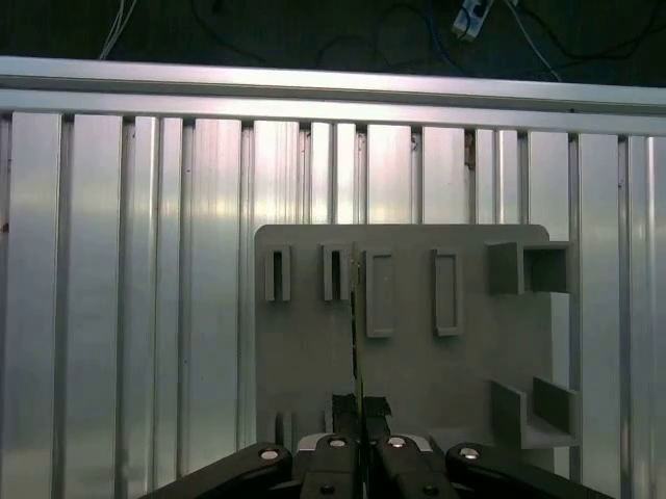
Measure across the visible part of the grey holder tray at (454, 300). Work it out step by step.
Real span ≈ 20.5 cm
Edges: (256, 337), (549, 337)
Apparent span = 549 - 256 = 293 px
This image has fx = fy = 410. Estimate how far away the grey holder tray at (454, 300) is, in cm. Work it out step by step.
Distance from the camera = focal length × real span / apparent span = 410 × 20.5 / 293 = 28.7 cm
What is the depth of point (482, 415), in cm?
28.3
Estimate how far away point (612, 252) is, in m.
0.303
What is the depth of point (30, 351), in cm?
26.8
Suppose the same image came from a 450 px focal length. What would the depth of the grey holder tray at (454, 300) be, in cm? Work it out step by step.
Distance from the camera = focal length × real span / apparent span = 450 × 20.5 / 293 = 31.5 cm
